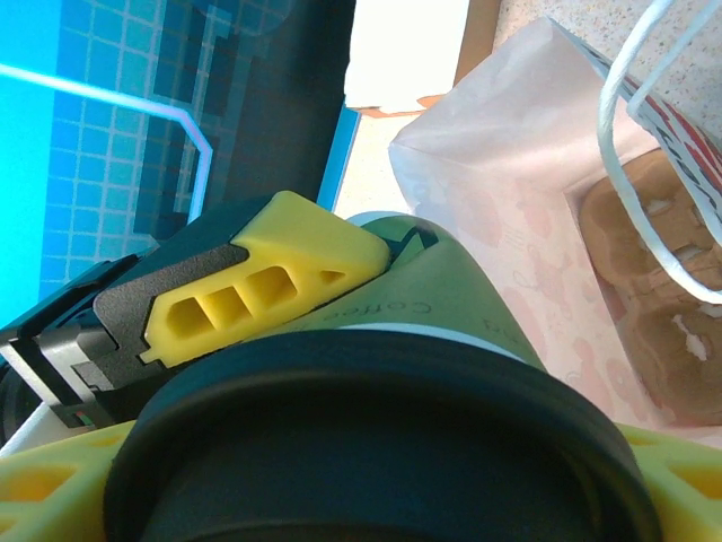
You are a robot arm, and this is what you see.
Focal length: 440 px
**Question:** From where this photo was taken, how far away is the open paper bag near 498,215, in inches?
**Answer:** 12.8

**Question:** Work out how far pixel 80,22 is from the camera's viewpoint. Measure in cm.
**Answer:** 53.1

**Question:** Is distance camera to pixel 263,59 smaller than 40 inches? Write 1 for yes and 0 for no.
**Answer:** 1

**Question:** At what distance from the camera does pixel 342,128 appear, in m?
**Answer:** 0.771

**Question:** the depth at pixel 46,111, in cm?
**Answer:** 54.6

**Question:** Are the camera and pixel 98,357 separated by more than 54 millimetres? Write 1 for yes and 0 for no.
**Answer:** 1

